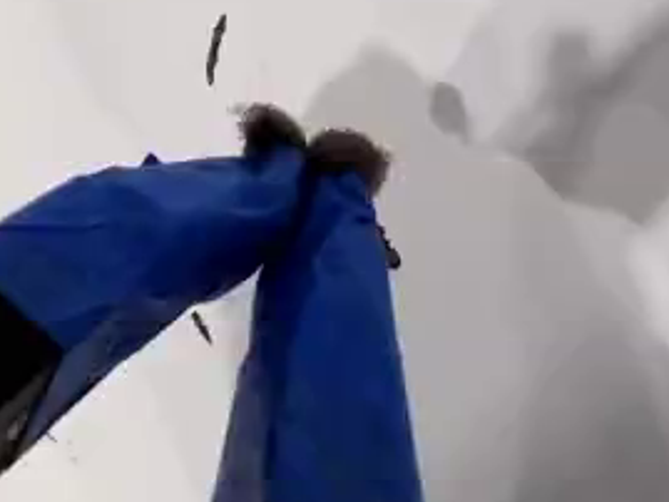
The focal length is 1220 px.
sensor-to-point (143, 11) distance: 0.203 m
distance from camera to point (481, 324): 0.178 m
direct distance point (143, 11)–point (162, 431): 0.072 m
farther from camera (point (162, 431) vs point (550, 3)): Point (162, 431)
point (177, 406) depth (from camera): 0.209 m
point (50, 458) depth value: 0.226 m
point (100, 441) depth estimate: 0.219 m
